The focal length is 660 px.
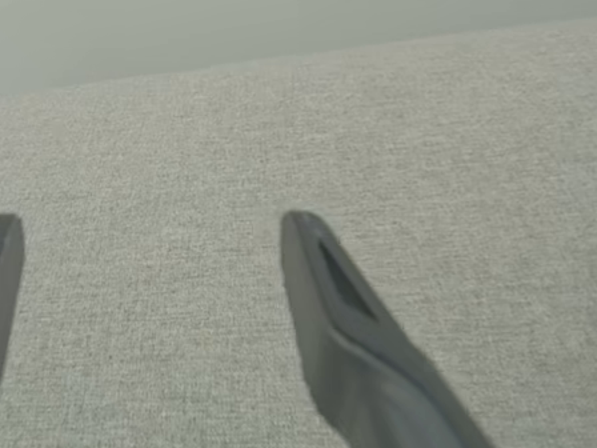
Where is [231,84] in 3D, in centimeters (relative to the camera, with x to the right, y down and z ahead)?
(-4.1, -8.7, 40.3)

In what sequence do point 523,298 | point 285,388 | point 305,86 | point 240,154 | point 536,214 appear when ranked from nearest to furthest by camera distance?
point 285,388
point 523,298
point 536,214
point 240,154
point 305,86

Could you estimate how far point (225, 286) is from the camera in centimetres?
25.6

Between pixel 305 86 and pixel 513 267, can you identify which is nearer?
pixel 513 267

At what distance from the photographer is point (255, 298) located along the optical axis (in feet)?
0.824

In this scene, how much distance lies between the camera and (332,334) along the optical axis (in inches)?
3.44

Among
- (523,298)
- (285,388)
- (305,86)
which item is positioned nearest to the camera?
(285,388)

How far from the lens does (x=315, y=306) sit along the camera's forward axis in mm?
94

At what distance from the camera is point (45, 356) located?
234 mm

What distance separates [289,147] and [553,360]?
0.151 m

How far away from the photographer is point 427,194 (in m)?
0.290

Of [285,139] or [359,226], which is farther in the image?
[285,139]

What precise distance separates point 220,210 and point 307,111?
0.091 meters

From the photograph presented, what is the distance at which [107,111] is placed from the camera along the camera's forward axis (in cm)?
38.6

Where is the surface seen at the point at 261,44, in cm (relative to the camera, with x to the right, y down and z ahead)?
(-3.6, -18.4, 67.0)

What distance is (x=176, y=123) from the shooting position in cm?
36.0

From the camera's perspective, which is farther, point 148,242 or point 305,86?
point 305,86

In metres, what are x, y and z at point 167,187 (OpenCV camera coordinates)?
(-0.062, -0.018, 0.309)

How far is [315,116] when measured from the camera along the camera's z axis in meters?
0.349

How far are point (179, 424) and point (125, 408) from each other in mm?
20

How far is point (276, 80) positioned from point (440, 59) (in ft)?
0.302

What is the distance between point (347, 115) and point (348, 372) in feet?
0.898

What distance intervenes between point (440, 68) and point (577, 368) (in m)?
0.209
